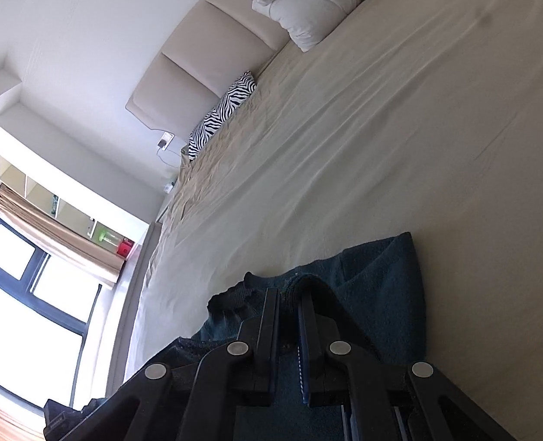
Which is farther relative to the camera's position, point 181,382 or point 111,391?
point 111,391

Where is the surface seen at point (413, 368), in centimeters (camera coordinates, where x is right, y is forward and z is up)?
(4.0, 6.0, -4.3)

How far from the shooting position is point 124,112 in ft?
6.167

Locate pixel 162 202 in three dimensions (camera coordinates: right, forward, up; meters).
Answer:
(-1.054, 2.416, 0.173)

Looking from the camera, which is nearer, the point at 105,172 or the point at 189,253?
the point at 189,253

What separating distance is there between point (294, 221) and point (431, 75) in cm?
32.0

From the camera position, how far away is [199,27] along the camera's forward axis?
1316 mm

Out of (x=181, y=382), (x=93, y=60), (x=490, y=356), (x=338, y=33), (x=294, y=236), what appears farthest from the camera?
(x=93, y=60)

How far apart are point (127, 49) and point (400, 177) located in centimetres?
221.5

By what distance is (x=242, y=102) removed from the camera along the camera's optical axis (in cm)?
137.6

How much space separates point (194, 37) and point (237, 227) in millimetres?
1487

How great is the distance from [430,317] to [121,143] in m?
2.543

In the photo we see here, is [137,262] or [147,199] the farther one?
[147,199]

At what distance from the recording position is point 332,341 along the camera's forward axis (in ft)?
0.261

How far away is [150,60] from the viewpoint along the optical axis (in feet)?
5.301

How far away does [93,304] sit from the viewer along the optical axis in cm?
230.6

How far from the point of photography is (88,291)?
94.37 inches

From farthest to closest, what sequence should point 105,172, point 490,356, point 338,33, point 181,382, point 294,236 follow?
point 105,172 → point 338,33 → point 294,236 → point 490,356 → point 181,382

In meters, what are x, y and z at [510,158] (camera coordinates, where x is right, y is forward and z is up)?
(0.224, 0.170, 0.061)

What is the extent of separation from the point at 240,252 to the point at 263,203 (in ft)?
0.353

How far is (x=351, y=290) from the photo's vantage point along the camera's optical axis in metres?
0.255

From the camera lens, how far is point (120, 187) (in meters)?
2.189

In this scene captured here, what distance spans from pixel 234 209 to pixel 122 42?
6.354ft
